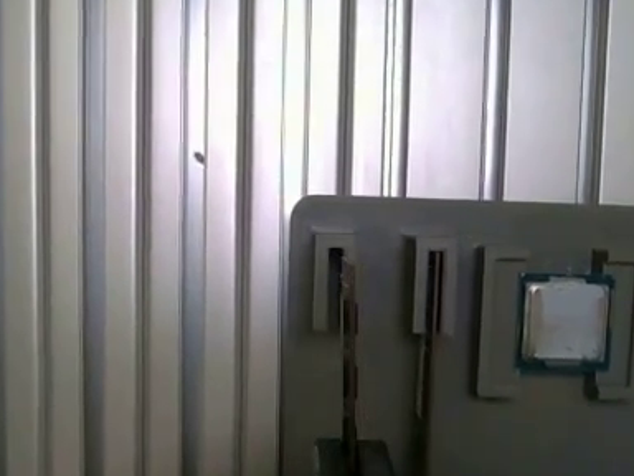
How far does the slatted table near [20, 293] sit from the grey holder tray near [550, 455]? Measure in inches. Format: JSON
=> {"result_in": 8.6}
What depth does the camera see the grey holder tray near [550, 455] at? Measure in inches. Format: JSON
=> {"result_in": 10.0}
Given 23 in, is the surface at [33, 369] nearer the camera than that? Format: JSON
=> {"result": true}
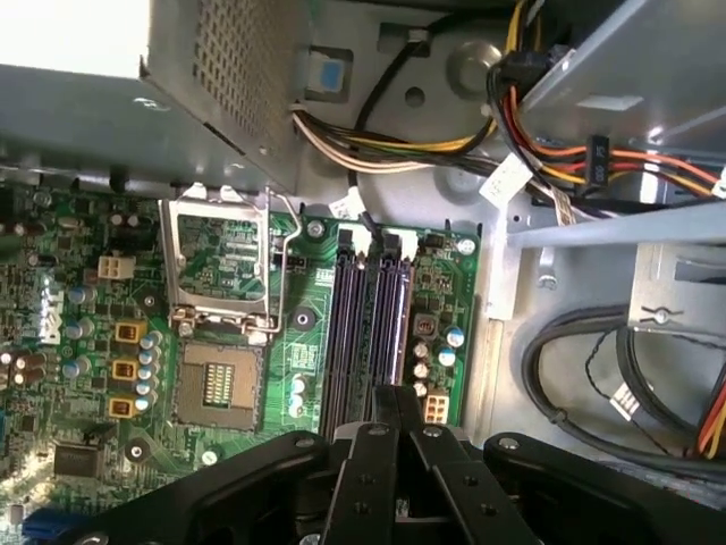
How far does the green motherboard near [305, 385] sit from the ram near [404, 316]? Measure in inches. Format: JSON
=> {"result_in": 2.3}
What depth does the camera see the green motherboard near [305, 385] at? Measure in inches. Format: JSON
=> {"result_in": 8.4}
Given 17 in, is the ram near [404, 316] nearer the camera than that? Format: JSON
=> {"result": true}
